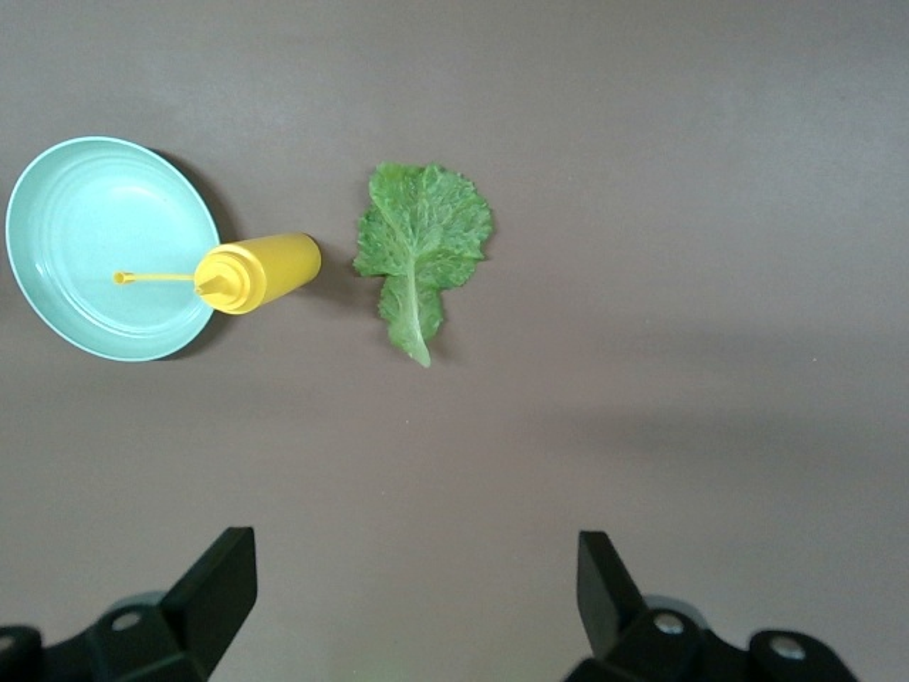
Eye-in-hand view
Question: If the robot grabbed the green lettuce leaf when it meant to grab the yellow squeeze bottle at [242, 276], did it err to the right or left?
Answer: right

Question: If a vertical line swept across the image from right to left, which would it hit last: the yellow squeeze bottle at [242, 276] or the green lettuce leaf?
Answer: the yellow squeeze bottle

